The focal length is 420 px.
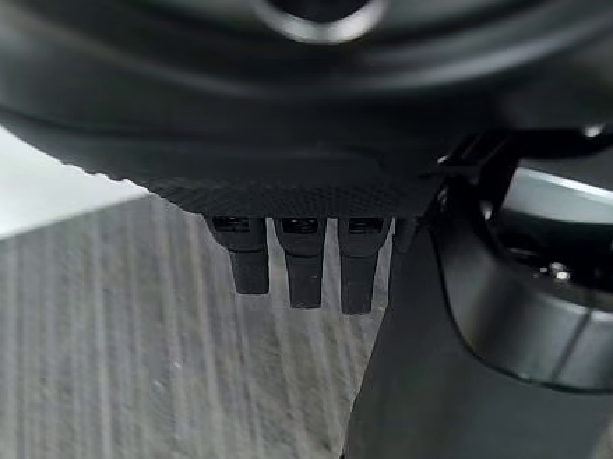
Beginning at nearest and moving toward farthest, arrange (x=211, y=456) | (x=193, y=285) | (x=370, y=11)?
(x=370, y=11) < (x=211, y=456) < (x=193, y=285)

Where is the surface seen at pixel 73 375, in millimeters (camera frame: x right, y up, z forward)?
(-299, -191, 557)

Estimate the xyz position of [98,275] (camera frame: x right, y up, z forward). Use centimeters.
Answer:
(-28.2, -6.6, 60.5)

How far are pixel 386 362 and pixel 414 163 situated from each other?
3.4 cm

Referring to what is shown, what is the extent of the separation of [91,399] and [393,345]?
584 millimetres

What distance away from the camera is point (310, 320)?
53.2 cm

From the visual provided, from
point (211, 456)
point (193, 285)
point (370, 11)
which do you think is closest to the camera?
point (370, 11)

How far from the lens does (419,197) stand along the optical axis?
77 mm

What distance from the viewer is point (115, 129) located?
0.203ft

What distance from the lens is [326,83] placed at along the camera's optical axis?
0.177 ft

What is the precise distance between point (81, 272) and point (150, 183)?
1.988 ft

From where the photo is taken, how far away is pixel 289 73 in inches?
2.12

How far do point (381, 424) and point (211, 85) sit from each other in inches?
2.37

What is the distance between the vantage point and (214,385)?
0.517m

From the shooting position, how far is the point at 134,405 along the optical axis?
20.74 inches

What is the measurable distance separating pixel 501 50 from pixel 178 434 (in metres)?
0.557

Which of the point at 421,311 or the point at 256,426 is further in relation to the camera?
the point at 256,426

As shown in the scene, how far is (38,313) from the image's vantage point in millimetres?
601

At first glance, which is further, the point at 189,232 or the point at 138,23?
the point at 189,232

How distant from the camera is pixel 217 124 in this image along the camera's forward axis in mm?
59

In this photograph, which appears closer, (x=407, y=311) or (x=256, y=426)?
(x=407, y=311)

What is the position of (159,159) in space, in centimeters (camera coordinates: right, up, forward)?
(-2.2, 1.0, 6.7)
